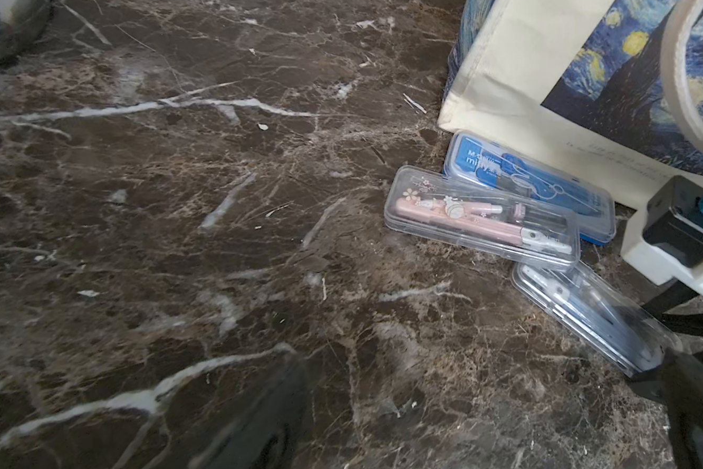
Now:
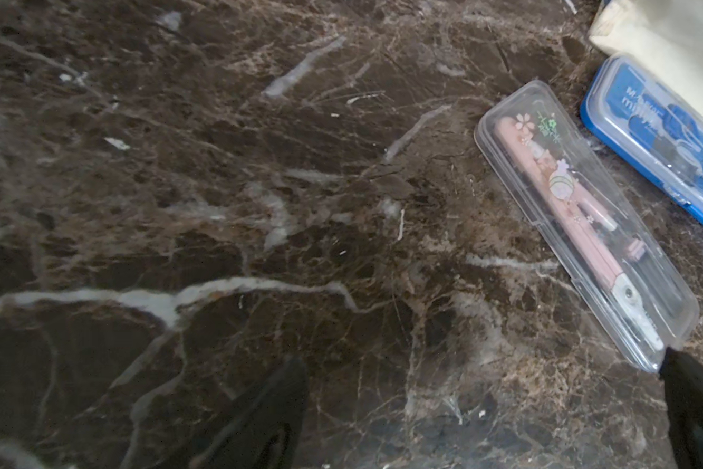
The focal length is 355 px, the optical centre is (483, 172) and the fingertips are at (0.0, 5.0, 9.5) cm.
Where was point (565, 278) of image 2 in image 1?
[457, 290]
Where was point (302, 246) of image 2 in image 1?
[250, 325]
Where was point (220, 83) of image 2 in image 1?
[164, 229]
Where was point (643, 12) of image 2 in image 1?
[468, 101]
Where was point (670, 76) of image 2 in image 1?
[500, 135]
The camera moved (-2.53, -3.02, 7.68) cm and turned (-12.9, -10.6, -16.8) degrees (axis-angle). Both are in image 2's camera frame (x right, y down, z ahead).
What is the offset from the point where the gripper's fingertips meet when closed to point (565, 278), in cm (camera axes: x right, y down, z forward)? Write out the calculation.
Match in image 1: (457, 290)
Lens distortion: small
Corrected for the turn = (457, 290) rotated by (12.9, 10.6, 16.8) degrees = (502, 204)
Shift in y = 204 − 278 = -74 px
Pixels from centre = 204 − 172 = 32 px
Depth = (focal length × move down − pixels from centre × move ahead) / shift = (355 × (-3.02) − 32 × 7.68) / (-74) = (-1072.1 − 245.76) / (-74) = -1317.86 / (-74) = 17.8 cm
Right of the camera ≈ 4.1 cm
Down from the camera ≈ 5.0 cm
Offset = (right, down, depth) − fingertips = (4.1, 5.0, 17.8) − (0.0, 5.0, 9.5) = (4.1, 0.0, 8.3) cm
Between the fingers? no
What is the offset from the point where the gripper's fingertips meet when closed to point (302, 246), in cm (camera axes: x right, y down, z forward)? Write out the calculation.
Match in image 1: (250, 325)
Lens distortion: small, but non-square pixels can throw off triangulation
Depth ≈ 13.8 cm
Right of the camera ≈ -7.0 cm
Down from the camera ≈ 2.7 cm
Offset = (right, down, depth) − fingertips = (-7.0, 2.7, 13.8) − (0.0, 5.0, 9.5) = (-7.0, -2.3, 4.3) cm
Between the fingers? no
